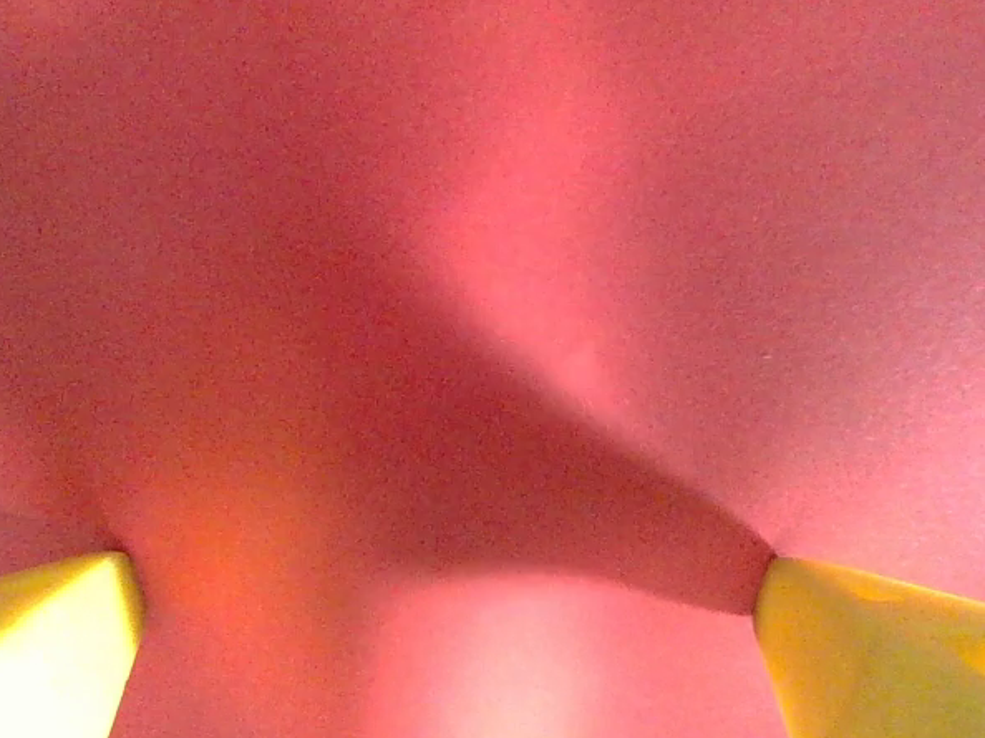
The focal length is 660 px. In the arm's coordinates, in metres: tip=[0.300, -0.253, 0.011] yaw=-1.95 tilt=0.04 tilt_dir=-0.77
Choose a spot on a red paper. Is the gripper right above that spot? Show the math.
Red paper: pixel (455, 246)
Spot straight below the gripper: (449, 588)
Error right in the image ≈ 0.000 m
Error up in the image ≈ 0.051 m
Image right, in the arm's axes = (cos(yaw), sin(yaw)) = (cos(-1.95), sin(-1.95)) = (-0.370, -0.929)
Image up, in the arm's axes = (-sin(yaw), cos(yaw)) = (0.929, -0.370)
Move = error right × image right + error up × image up = 0.000 × (-0.370, -0.929) + 0.051 × (0.929, -0.370) = (0.047, -0.019) m
Target = tip + move = (0.300, -0.253) + (0.047, -0.019) = (0.347, -0.272) m
Distance to move = √(0.047² + (-0.019)²) = 0.051 m
Lined up (within 0.02 m)? 0.051 ≥ 0.02, so no
